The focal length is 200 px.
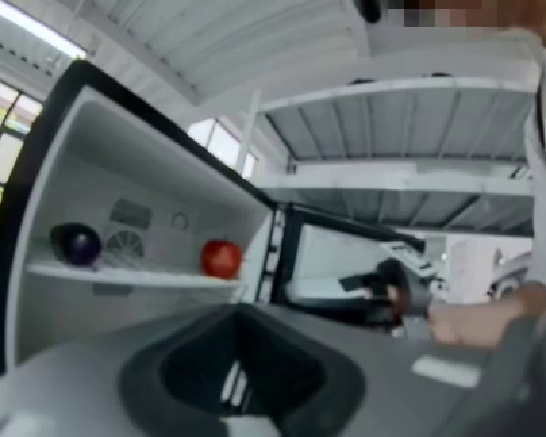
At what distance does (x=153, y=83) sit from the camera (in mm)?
1959

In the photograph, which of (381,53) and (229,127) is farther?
(229,127)

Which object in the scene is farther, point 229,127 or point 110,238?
point 229,127

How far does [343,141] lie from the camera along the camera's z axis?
114.4 cm

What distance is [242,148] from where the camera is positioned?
0.93m

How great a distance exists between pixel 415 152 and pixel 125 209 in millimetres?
1405

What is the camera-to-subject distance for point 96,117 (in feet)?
0.44

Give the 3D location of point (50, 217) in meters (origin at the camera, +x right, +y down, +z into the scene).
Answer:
(-0.334, 0.005, 0.200)

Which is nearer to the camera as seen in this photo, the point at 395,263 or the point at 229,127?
the point at 395,263

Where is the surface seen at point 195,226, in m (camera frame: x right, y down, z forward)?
(-0.194, 0.022, 0.487)

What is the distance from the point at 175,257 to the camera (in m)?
0.44

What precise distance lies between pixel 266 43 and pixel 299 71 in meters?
0.38

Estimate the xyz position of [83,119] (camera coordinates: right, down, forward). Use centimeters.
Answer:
(-18.4, -9.7, 13.3)

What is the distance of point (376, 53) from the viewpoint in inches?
50.35

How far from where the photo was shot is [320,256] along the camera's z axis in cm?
42.0

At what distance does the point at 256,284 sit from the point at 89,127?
1.208ft

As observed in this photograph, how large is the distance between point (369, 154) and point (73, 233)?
4.547ft

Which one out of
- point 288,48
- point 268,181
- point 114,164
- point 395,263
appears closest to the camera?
point 395,263

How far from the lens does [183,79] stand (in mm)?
1911

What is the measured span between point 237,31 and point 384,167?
161.0 centimetres

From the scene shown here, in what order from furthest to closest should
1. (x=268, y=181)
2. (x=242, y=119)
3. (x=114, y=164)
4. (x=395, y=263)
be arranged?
1. (x=242, y=119)
2. (x=268, y=181)
3. (x=114, y=164)
4. (x=395, y=263)

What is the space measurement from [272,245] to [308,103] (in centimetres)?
74.8

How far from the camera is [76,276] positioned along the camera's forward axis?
0.13 metres
